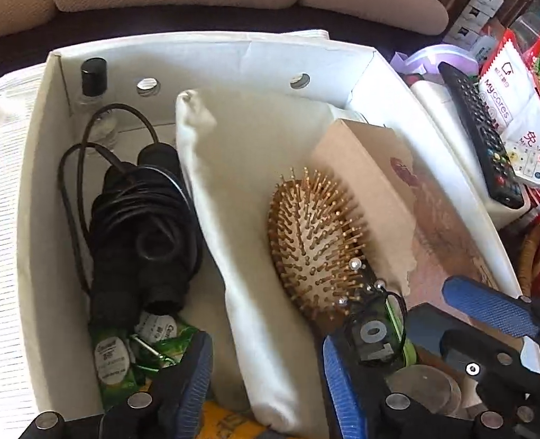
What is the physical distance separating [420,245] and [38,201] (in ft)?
0.746

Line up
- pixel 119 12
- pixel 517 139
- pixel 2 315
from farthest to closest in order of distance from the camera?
1. pixel 119 12
2. pixel 517 139
3. pixel 2 315

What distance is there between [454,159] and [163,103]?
10.31 inches

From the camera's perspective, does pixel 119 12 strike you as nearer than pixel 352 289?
No

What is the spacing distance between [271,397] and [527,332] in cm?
13.6

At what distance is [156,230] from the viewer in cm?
18.6

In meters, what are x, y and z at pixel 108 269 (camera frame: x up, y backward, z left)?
(-0.028, -0.174, 0.095)

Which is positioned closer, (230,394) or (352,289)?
(230,394)

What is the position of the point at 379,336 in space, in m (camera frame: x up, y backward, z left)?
(-0.079, -0.204, -0.076)

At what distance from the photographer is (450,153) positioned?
25.1 cm

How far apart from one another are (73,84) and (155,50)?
0.070 metres

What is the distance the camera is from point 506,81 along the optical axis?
0.293m

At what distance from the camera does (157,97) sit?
0.267 m

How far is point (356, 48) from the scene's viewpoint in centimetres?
29.7

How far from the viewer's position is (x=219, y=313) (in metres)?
0.211

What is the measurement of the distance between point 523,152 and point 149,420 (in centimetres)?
37.1

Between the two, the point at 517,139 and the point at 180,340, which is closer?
the point at 180,340

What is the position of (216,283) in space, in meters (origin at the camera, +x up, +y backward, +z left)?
(-0.043, -0.218, 0.037)

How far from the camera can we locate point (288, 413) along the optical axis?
135 millimetres

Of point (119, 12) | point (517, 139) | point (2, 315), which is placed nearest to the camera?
point (2, 315)

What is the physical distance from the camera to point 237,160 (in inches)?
8.82

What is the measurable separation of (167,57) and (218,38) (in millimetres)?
45

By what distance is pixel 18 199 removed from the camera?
131mm
